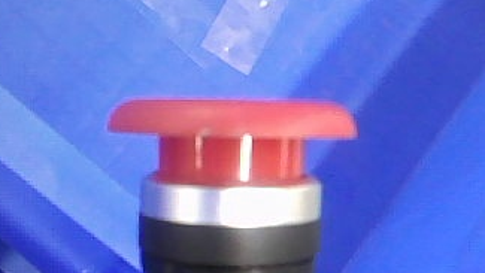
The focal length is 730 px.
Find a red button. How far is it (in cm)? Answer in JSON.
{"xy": [218, 142], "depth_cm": 10.4}
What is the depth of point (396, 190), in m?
0.403
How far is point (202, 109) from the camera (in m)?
0.101
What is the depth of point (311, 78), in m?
0.408
